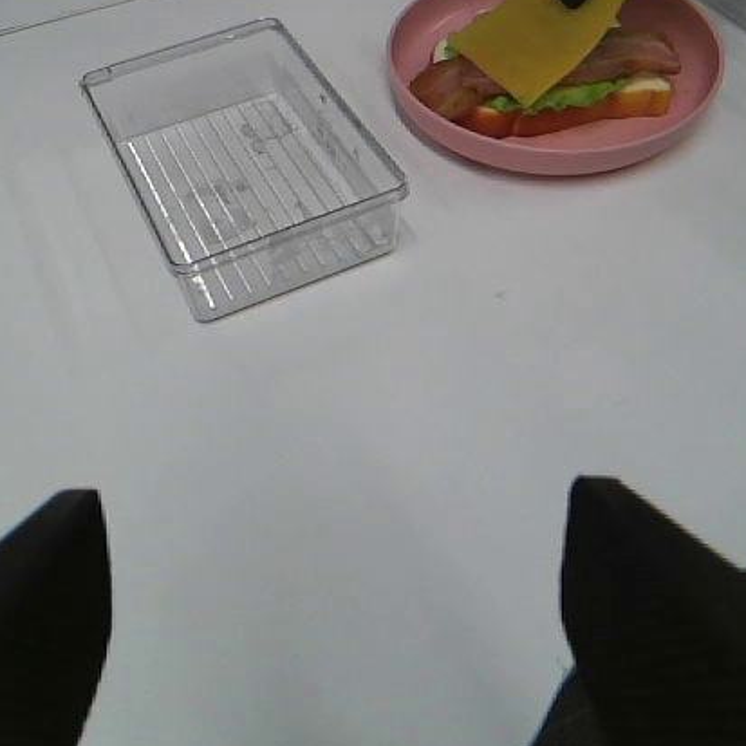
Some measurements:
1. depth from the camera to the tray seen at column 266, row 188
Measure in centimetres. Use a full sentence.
From the viewpoint of this photo, the tray seen at column 266, row 188 is 54 centimeters away.
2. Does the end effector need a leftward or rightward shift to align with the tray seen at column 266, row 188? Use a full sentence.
Compared with the jaws, the tray seen at column 266, row 188 is off to the left.
